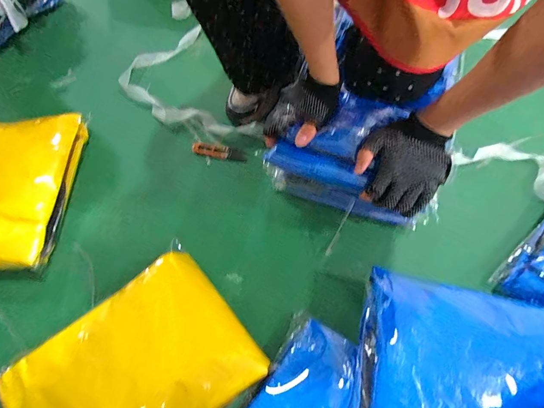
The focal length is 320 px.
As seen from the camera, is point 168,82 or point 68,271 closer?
point 68,271

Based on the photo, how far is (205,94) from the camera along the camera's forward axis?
777 millimetres

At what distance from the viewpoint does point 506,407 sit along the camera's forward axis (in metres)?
0.405

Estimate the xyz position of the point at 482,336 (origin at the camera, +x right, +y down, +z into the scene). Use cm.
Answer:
(28.1, 17.9, 45.7)

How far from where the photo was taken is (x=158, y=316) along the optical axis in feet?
1.556

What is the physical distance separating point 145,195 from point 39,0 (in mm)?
689

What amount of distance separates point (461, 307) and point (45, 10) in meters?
1.218

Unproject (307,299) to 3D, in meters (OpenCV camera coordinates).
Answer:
(0.060, 0.167, 0.564)

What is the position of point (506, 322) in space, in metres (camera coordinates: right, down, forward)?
(0.323, 0.165, 0.475)

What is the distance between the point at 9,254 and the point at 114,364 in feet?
0.914

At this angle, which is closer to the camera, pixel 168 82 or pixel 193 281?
pixel 193 281

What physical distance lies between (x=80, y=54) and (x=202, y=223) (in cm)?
62.5

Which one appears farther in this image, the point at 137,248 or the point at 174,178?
the point at 174,178

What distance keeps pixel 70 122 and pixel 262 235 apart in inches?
18.71

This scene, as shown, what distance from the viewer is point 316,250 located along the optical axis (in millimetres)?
599

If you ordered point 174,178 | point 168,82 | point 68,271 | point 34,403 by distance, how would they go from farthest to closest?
point 168,82
point 174,178
point 68,271
point 34,403

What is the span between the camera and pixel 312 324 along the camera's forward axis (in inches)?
19.72

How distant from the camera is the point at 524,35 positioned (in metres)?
0.315

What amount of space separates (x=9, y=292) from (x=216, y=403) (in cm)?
43.6

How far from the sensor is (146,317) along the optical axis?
1.535 feet

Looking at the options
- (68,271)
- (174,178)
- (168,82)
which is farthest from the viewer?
(168,82)

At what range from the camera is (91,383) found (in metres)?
0.416

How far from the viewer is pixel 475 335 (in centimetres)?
45.5
